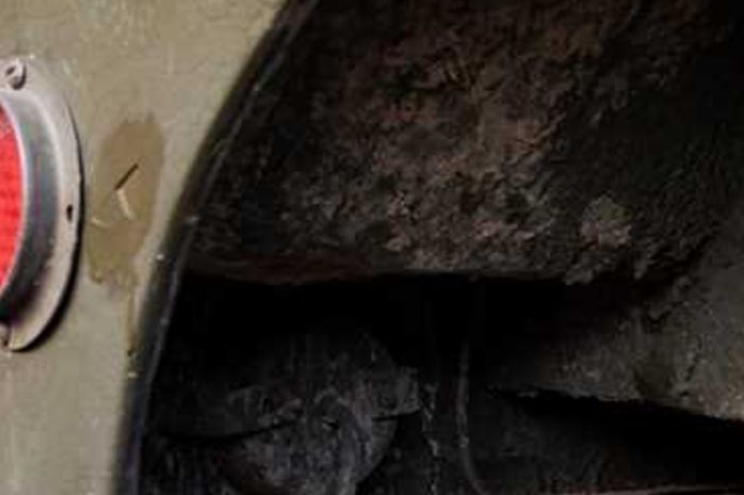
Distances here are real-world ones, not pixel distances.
**Question:** For the log: distance between the spot at pixel (141, 105) and the spot at pixel (650, 367)? Round it. Tell me briefly.
**Answer:** Looks like 0.3m.

**Question:** For the log: distance between the spot at pixel (468, 434) and the metal tail light housing located at (31, 209)? Round it. Tell me briefly.
**Answer:** Looks like 0.4m.

**Question:** From the camera's point of view, is the spot at pixel (468, 434) or the metal tail light housing farther away? Answer in a sentence.
**Answer:** The spot at pixel (468, 434) lies farther out.

**Question:** How far is the spot at pixel (56, 76) from where the picture was taken? Round it. Answer in a sentence.
**Answer:** I'd estimate 1.2m.

**Question:** Where along the depth axis is the spot at pixel (650, 367), counting from the camera? Round it. Tell me briefly.
**Answer:** 1.4m from the camera.

